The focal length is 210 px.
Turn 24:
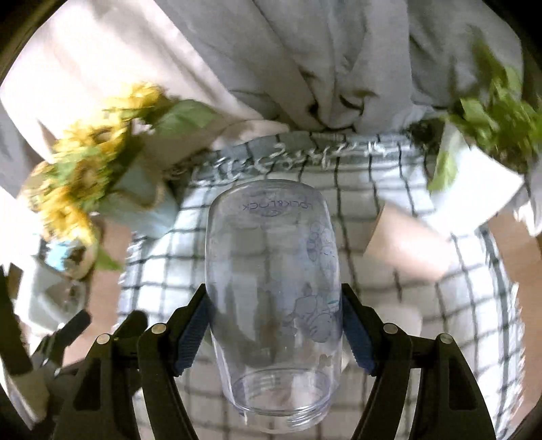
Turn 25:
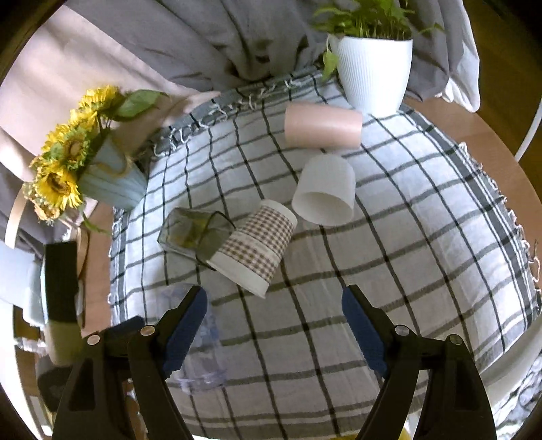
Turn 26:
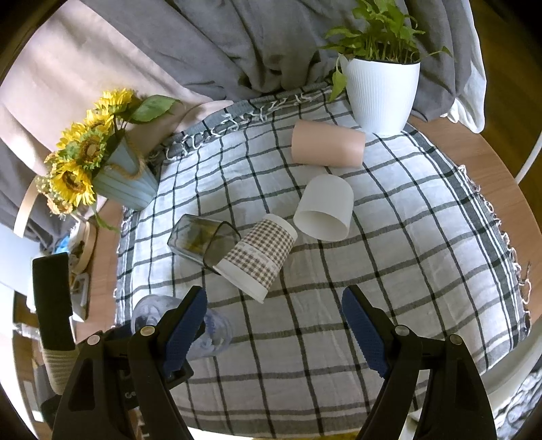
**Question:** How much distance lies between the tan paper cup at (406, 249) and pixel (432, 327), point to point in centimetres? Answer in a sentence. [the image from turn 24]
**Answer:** That's roughly 11.4 cm.

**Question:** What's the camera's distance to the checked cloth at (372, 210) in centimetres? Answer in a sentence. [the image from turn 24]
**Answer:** I'd say 28.5 cm.

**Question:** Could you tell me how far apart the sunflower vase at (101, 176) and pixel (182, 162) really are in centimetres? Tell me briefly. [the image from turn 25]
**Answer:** roughly 17.4 cm

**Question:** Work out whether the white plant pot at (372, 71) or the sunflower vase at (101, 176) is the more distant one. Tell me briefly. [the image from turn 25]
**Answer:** Looks like the sunflower vase.

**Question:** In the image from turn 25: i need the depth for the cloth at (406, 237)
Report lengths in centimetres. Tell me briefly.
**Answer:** Approximately 20.5 cm.

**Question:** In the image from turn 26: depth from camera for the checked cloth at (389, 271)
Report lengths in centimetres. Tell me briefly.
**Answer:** 22.0 cm or so.

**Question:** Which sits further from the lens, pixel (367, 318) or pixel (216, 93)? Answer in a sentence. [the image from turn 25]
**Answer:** Pixel (216, 93) is the more distant one.

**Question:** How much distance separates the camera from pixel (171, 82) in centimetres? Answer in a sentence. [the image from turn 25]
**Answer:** Pixel (171, 82) sits about 35.8 cm away.

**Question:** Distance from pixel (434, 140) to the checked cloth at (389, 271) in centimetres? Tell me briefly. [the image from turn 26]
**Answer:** Looks like 27.9 cm.

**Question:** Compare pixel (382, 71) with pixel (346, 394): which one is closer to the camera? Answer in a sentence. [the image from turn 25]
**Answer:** Pixel (346, 394) is nearer.

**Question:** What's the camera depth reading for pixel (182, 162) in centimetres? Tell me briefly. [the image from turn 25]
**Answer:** Somewhere near 38.7 cm.

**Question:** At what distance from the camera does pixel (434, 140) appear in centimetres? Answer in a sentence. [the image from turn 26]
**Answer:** I'd estimate 27.8 cm.

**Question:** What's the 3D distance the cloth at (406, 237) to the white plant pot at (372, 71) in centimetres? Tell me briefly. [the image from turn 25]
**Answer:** Around 24.0 cm.

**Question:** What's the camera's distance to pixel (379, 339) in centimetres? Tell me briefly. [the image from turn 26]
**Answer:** 6.6 cm or so.

